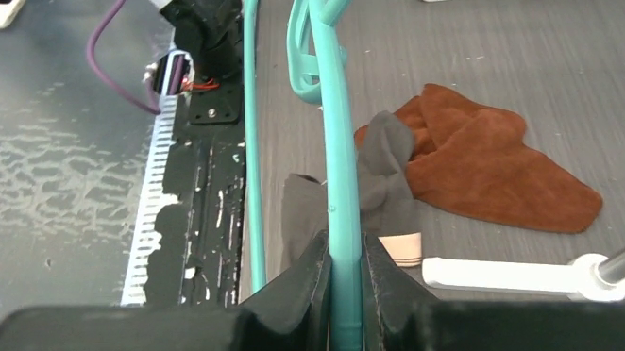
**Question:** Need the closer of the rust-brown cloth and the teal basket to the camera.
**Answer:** The teal basket.

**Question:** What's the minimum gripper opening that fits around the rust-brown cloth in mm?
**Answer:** 141 millimetres.

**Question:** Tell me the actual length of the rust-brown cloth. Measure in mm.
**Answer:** 237 millimetres.

